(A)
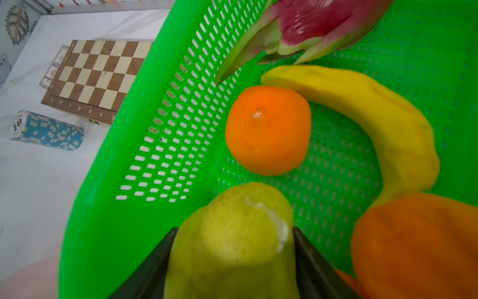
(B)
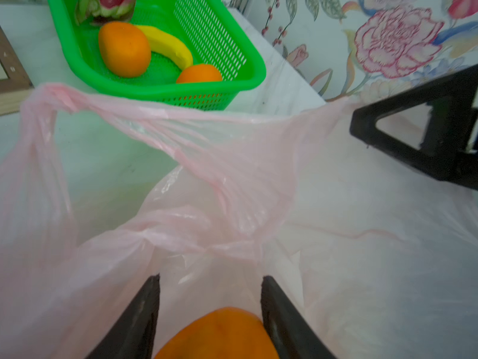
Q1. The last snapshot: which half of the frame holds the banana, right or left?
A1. left

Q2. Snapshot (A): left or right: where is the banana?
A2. right

